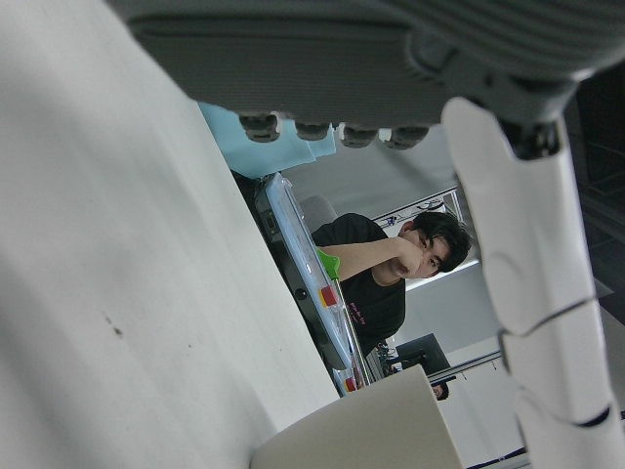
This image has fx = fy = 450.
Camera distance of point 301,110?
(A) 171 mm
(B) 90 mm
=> (B) 90 mm
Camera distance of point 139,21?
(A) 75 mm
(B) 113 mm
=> (A) 75 mm
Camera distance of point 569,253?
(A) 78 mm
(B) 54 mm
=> (A) 78 mm
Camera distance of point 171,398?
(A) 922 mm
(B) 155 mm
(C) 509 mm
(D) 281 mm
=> (B) 155 mm
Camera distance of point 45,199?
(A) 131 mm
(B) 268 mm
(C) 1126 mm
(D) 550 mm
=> (A) 131 mm
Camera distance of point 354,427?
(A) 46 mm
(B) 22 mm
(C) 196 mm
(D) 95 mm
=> (C) 196 mm
